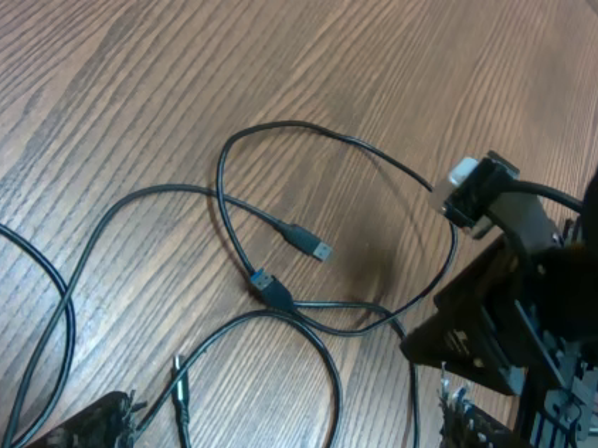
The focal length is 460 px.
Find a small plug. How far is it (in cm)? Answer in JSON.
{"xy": [301, 238], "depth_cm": 36.0}
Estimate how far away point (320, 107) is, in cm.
40.7
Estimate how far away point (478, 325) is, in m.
0.264
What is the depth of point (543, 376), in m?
0.255
